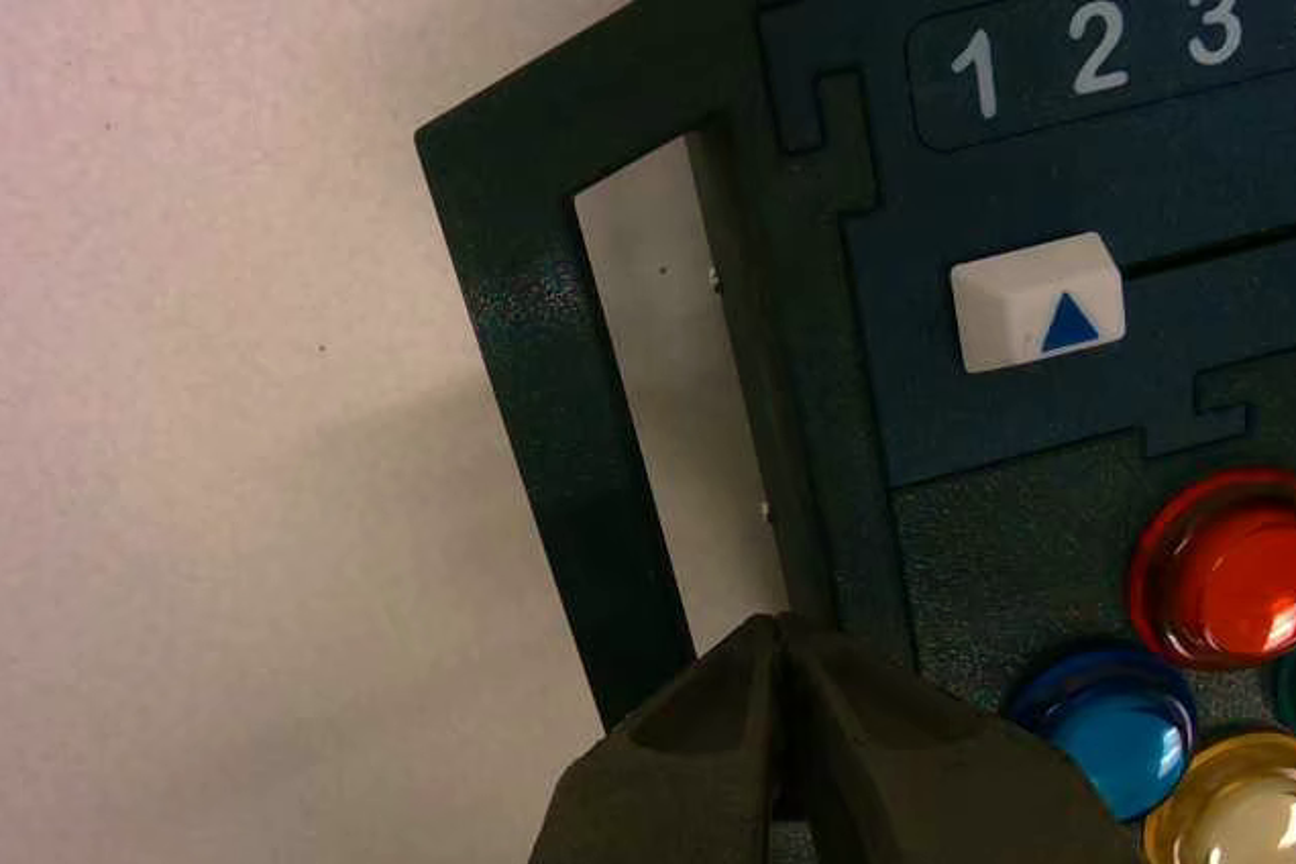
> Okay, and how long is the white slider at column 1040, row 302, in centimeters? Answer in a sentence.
The physical length of the white slider at column 1040, row 302 comes to roughly 2.0 centimeters.
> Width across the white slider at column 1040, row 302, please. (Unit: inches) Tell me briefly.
The white slider at column 1040, row 302 measures 0.6 inches across.
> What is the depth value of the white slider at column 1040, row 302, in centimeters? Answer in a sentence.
The white slider at column 1040, row 302 has a depth from the camera of 10.6 centimeters.
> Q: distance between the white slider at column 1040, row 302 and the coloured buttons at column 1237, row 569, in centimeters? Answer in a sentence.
The direct distance between the white slider at column 1040, row 302 and the coloured buttons at column 1237, row 569 works out to 5.0 centimeters.
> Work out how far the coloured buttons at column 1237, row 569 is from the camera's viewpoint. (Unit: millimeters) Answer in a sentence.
The coloured buttons at column 1237, row 569 has a depth from the camera of 123 millimeters.
